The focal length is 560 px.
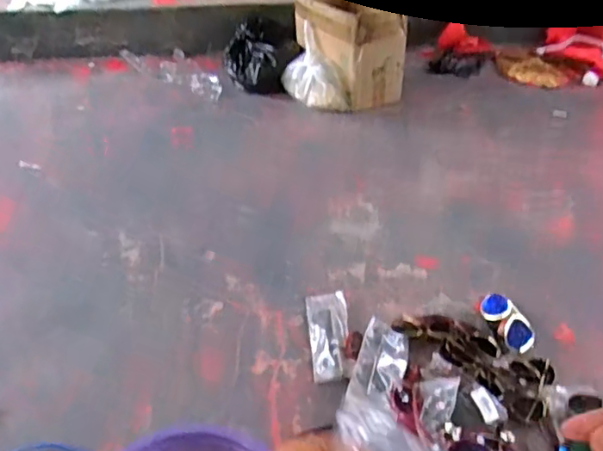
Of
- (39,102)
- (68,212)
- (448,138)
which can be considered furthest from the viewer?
(39,102)

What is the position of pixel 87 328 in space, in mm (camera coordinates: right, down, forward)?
(-402, 193, 1043)

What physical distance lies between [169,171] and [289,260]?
46.2cm

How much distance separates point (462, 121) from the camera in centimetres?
161.8

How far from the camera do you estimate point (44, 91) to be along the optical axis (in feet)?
5.909

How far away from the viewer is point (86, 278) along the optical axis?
113.8 cm

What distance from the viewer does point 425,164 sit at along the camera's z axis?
4.812 feet

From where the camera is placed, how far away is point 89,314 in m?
1.070

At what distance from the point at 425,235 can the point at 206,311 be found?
0.510 m

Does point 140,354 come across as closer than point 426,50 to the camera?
Yes

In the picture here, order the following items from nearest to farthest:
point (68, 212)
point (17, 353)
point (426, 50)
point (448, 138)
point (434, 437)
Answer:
point (434, 437) < point (17, 353) < point (68, 212) < point (448, 138) < point (426, 50)

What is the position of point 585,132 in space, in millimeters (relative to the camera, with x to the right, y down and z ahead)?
(811, -267, 1587)

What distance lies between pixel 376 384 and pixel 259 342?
0.229m

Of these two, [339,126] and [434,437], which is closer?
[434,437]

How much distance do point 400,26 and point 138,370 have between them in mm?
1170

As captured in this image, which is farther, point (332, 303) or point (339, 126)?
point (339, 126)

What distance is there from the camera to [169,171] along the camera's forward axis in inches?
56.62

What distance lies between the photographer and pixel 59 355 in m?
0.988

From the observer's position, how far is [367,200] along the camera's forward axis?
1354mm

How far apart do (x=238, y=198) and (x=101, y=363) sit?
52.9cm

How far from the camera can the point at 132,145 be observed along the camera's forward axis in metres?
1.533

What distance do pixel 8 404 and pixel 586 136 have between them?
5.069ft

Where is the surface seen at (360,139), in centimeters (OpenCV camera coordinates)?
(16.6, -24.1, 156.0)
